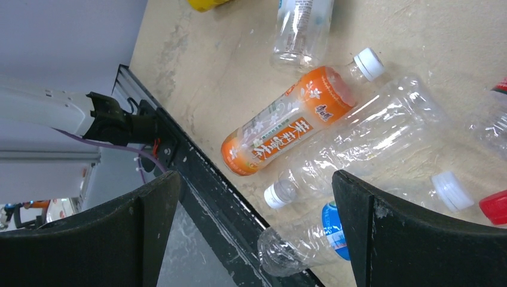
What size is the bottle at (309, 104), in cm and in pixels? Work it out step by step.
Actual size: about 21.2 cm
Opposite edges: (225, 162), (377, 58)
Size in pixels = sqrt((377 - 225)^2 + (162 - 58)^2) = 184 px
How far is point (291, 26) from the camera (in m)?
0.288
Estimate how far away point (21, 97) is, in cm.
37.1
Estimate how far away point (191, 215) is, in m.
0.487
